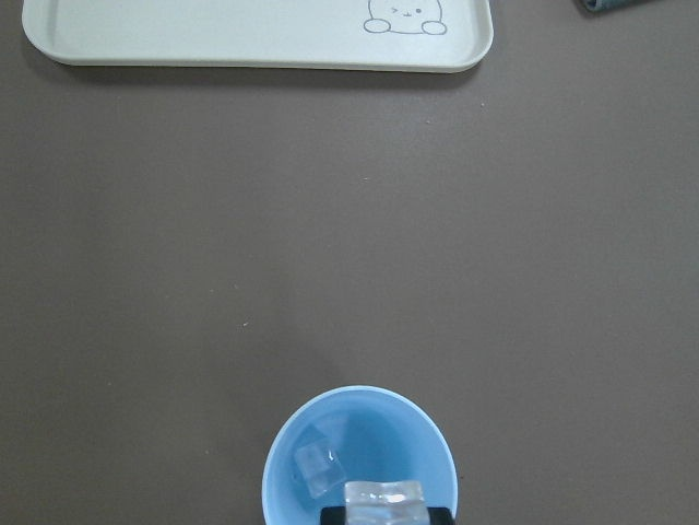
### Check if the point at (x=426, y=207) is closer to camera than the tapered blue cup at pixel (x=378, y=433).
No

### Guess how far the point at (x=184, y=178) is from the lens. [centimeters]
Around 31 cm

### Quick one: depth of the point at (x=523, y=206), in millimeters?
Around 327 mm

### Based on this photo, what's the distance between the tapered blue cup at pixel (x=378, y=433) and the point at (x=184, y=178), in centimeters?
Around 19 cm

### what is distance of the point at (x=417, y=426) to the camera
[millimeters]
Around 217 mm

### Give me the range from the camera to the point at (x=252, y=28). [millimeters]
Around 338 mm

